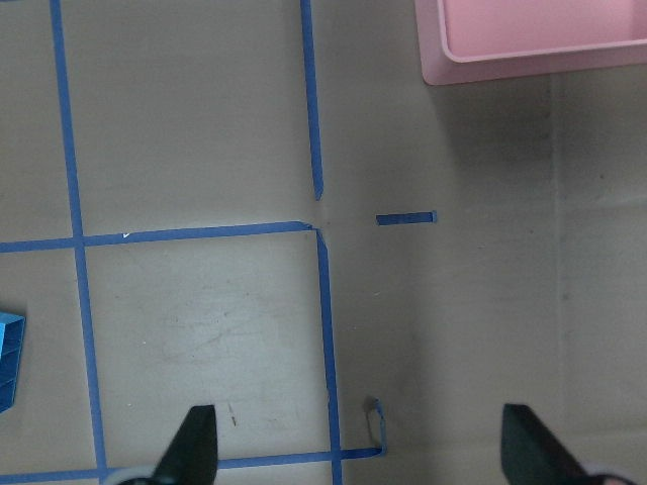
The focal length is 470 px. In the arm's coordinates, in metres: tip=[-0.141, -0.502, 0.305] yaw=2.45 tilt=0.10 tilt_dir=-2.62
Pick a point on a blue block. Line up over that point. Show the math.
Blue block: at (12, 323)
Where the gripper would land: (331, 294)
Error right in the picture ≈ -0.309 m
Error up in the picture ≈ -0.020 m
Picture right, in the arm's axes = (cos(yaw), sin(yaw)) = (cos(2.45), sin(2.45)) = (-0.770, 0.638)
Picture up, in the arm's axes = (-sin(yaw), cos(yaw)) = (-0.638, -0.770)
Move = error right × picture right + error up × picture up = -0.309 × (-0.770, 0.638) + (-0.020) × (-0.638, -0.770) = (0.251, -0.182) m
Goal = tip + move = (-0.141, -0.502) + (0.251, -0.182) = (0.110, -0.684) m
Distance to move = √(0.251² + (-0.182)²) = 0.310 m
Lined up already (within 0.02 m)? 0.310 ≥ 0.02, so no
